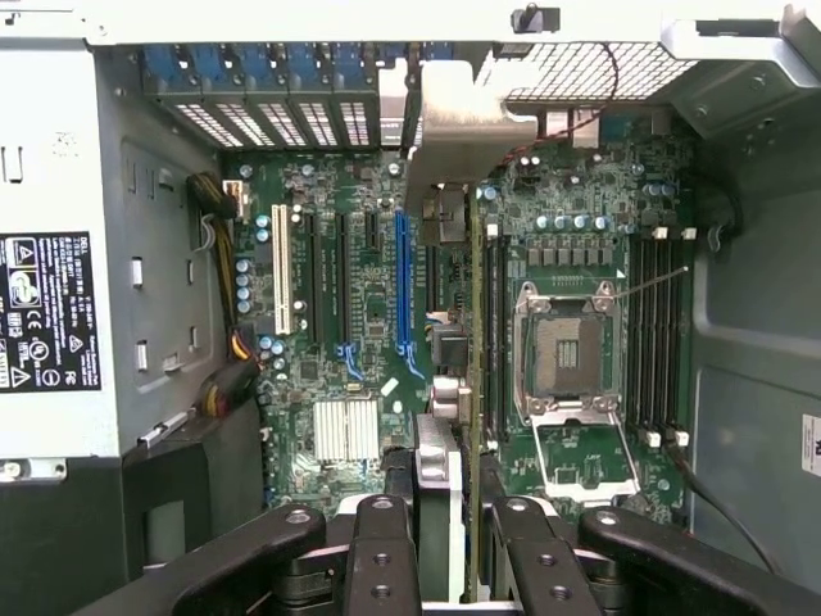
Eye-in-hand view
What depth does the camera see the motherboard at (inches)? Approx. 13.8 inches.
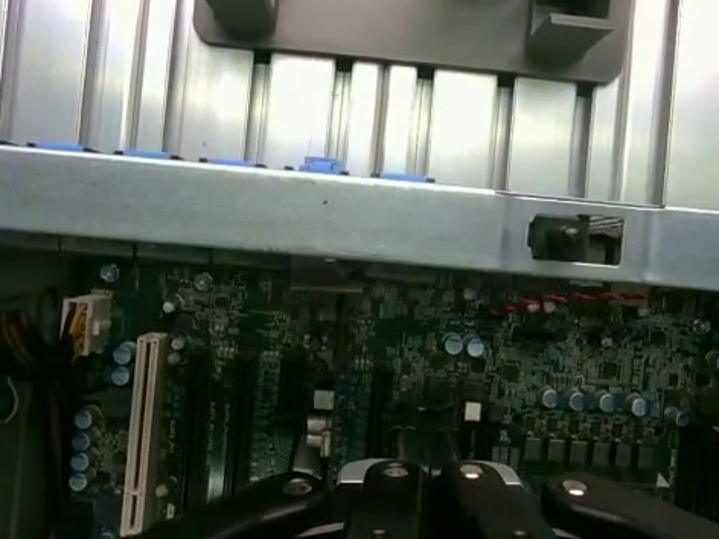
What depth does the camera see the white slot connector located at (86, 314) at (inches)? Approx. 9.6 inches.
